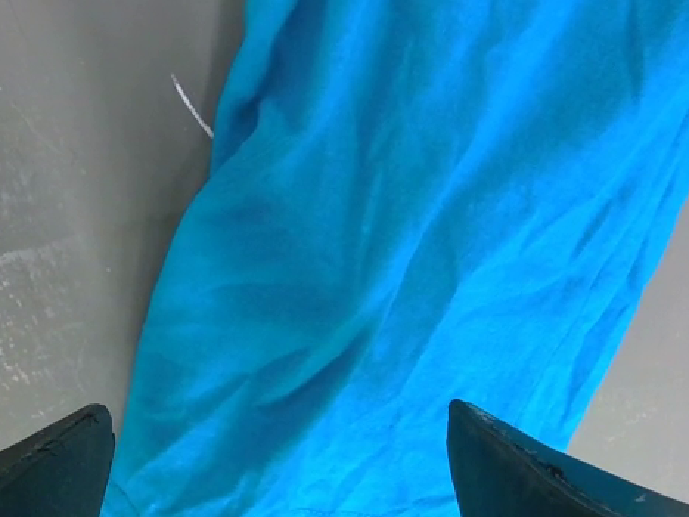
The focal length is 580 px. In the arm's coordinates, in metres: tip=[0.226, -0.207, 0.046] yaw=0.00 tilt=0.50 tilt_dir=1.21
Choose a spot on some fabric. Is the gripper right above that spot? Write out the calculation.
Fabric: at (385, 245)
Spot straight below the gripper: (270, 400)
Gap right in the picture ≈ 0.029 m
Gap up in the picture ≈ 0.042 m
Picture right, in the arm's axes = (cos(yaw), sin(yaw)) = (cos(0.00), sin(0.00)) = (1.000, 0.000)
Picture up, in the arm's axes = (-sin(yaw), cos(yaw)) = (0.000, 1.000)
Move = gap right * picture right + gap up * picture up = 0.029 * (1.000, 0.000) + 0.042 * (0.000, 1.000) = (0.029, 0.042) m
Target = tip + move = (0.226, -0.207) + (0.029, 0.042) = (0.255, -0.165) m
Distance to move = sqrt(0.029^2 + 0.042^2) = 0.051 m
Lined up (within 0.02 m)? 0.051 >= 0.02, so no
